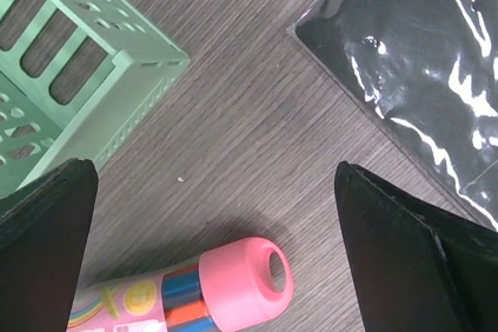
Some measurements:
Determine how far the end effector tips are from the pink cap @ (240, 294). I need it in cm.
10.1
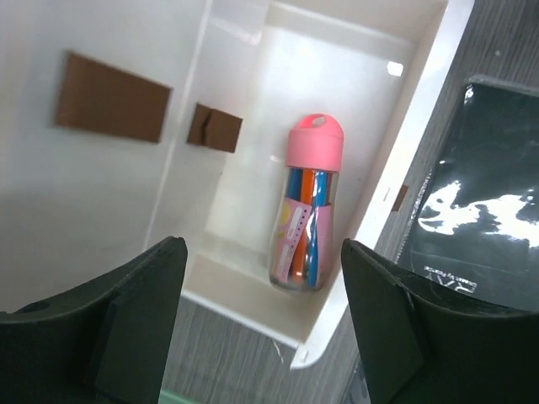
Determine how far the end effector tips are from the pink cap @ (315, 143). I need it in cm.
10.9
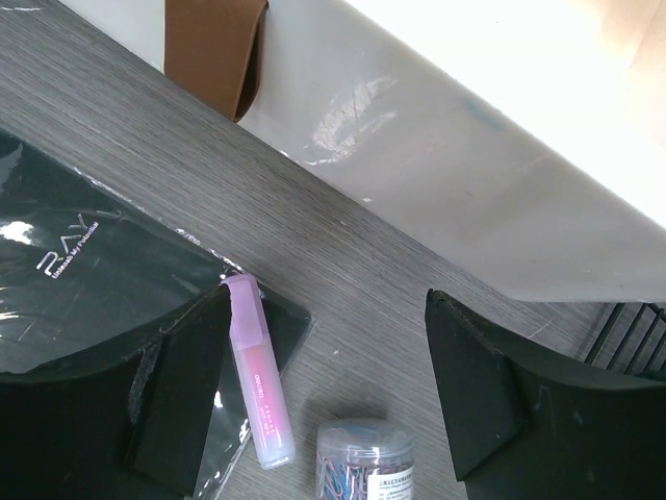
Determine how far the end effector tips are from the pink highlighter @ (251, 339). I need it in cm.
11.6
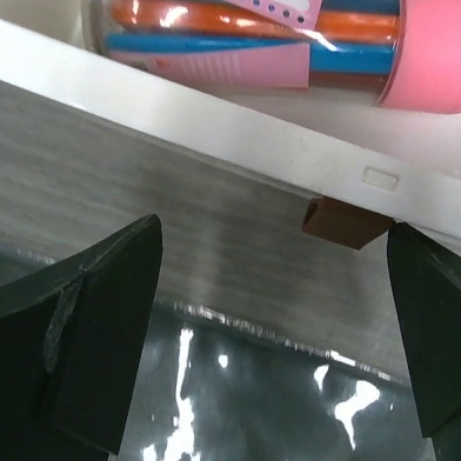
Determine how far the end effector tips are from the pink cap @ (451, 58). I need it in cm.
7.5
